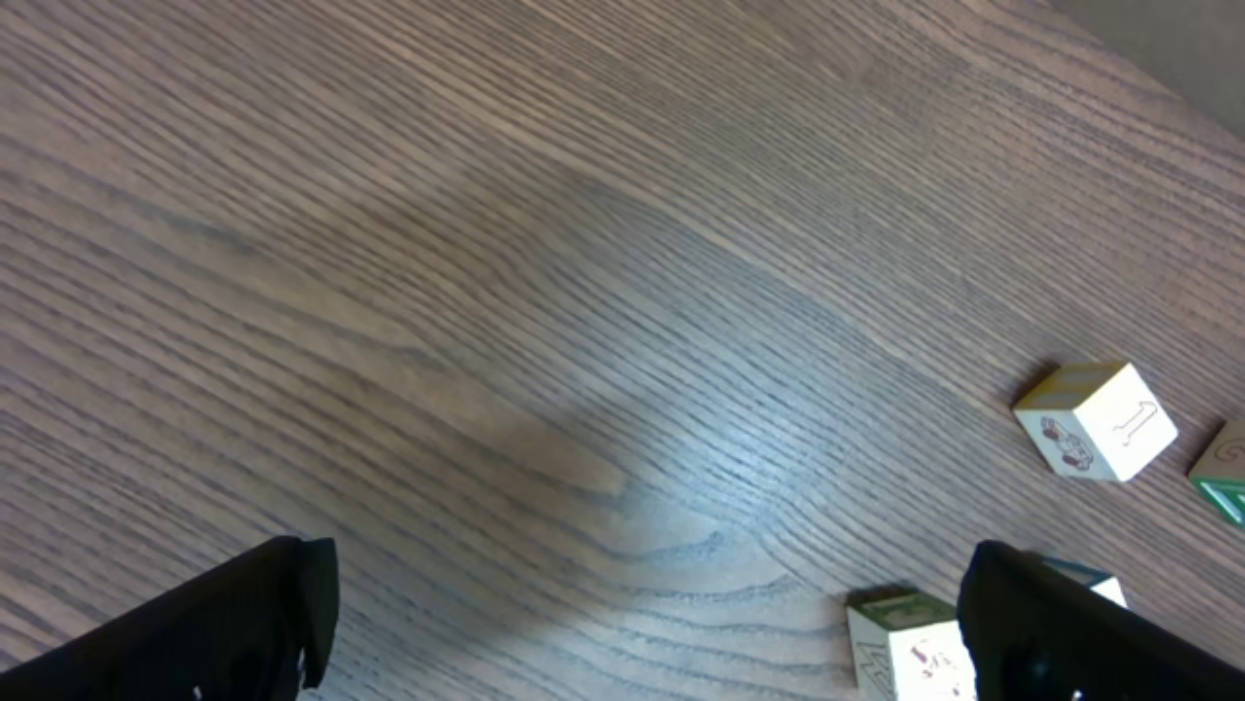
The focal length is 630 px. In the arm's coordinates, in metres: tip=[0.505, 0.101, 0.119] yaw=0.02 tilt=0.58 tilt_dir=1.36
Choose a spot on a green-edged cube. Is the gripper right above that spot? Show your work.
Green-edged cube: at (911, 643)
Going straight down, the gripper lands at: (568, 489)
Error right in the image ≈ 0.106 m
Error up in the image ≈ -0.045 m
Image right, in the arm's axes = (cos(yaw), sin(yaw)) = (cos(0.02), sin(0.02)) = (1.000, 0.020)
Image up, in the arm's axes = (-sin(yaw), cos(yaw)) = (-0.020, 1.000)
Move = error right × image right + error up × image up = 0.106 × (1.000, 0.020) + (-0.045) × (-0.020, 1.000) = (0.107, -0.043) m
Goal = tip + move = (0.505, 0.101) + (0.107, -0.043) = (0.612, 0.058) m
Length of the move = √(0.107² + (-0.043)²) = 0.115 m
Lined up (within 0.02 m)? 0.115 ≥ 0.02, so no
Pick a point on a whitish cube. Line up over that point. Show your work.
Whitish cube: at (1096, 421)
Going straight down, the gripper lands at: (568, 489)
Error right in the image ≈ 0.176 m
Error up in the image ≈ 0.024 m
Image right, in the arm's axes = (cos(yaw), sin(yaw)) = (cos(0.02), sin(0.02)) = (1.000, 0.020)
Image up, in the arm's axes = (-sin(yaw), cos(yaw)) = (-0.020, 1.000)
Move = error right × image right + error up × image up = 0.176 × (1.000, 0.020) + 0.024 × (-0.020, 1.000) = (0.176, 0.028) m
Goal = tip + move = (0.505, 0.101) + (0.176, 0.028) = (0.681, 0.129) m
Length of the move = √(0.176² + 0.028²) = 0.178 m
Lined up before moving (within 0.02 m)? 0.178 ≥ 0.02, so no
